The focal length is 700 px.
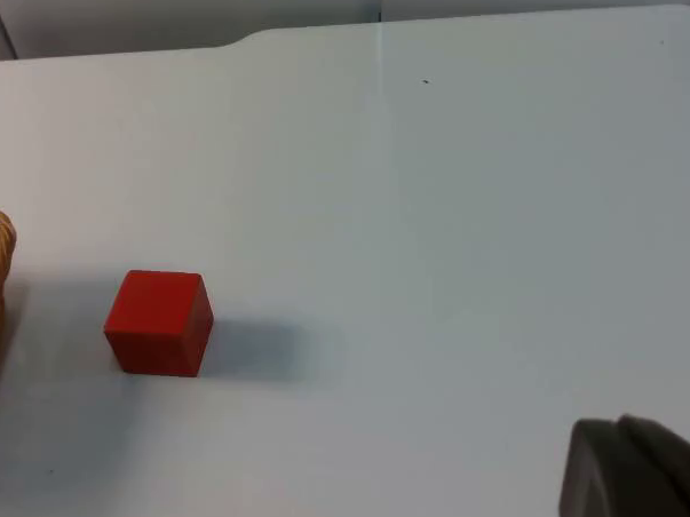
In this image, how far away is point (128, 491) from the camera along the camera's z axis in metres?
0.41

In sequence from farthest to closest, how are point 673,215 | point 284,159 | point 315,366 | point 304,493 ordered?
point 284,159
point 673,215
point 315,366
point 304,493

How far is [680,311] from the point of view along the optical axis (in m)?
0.48

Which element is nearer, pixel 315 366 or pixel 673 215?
pixel 315 366

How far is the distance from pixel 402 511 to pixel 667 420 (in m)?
0.17

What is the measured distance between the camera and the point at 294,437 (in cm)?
42.5

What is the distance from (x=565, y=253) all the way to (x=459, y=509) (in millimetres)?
220

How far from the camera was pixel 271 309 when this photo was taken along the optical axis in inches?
19.42

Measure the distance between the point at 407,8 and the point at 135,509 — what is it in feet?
1.96

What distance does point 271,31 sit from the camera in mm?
747

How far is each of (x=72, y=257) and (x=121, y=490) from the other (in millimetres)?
201

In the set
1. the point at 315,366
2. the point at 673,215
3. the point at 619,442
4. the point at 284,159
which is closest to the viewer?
the point at 619,442

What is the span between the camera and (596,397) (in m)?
0.44

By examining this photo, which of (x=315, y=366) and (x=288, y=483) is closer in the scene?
(x=288, y=483)

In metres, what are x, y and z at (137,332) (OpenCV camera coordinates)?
(-0.125, 0.045, 0.424)

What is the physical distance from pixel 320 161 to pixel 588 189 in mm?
222

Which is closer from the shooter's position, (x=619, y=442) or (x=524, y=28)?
(x=619, y=442)

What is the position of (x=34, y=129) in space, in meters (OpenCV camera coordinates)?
(-0.280, -0.116, 0.643)

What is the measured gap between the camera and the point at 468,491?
0.40 metres

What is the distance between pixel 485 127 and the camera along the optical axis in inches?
24.70

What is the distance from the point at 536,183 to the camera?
0.57m

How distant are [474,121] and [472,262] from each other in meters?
0.17

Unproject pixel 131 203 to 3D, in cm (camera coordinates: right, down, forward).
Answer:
(-17.4, -4.5, 57.3)
